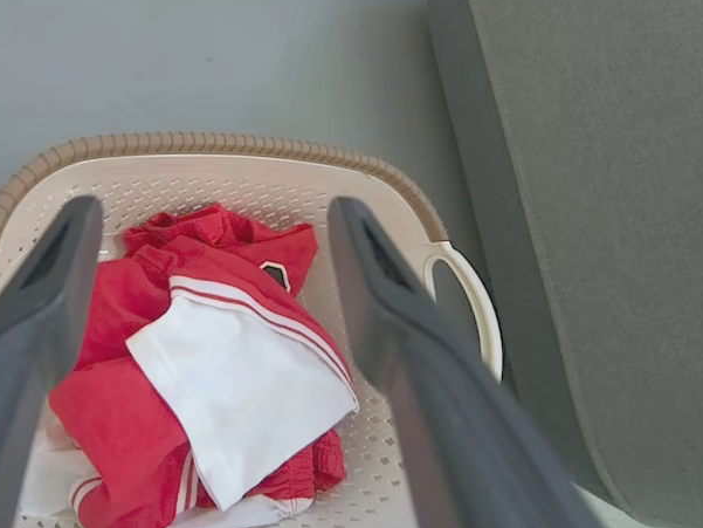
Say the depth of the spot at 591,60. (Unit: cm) ~42.3 cm
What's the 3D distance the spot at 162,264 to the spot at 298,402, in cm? ~10.8 cm
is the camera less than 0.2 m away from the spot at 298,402 nope
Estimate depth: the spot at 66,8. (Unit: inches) ~14.7 in
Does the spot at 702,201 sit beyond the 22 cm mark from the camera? yep
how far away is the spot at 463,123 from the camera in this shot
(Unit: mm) ~512 mm
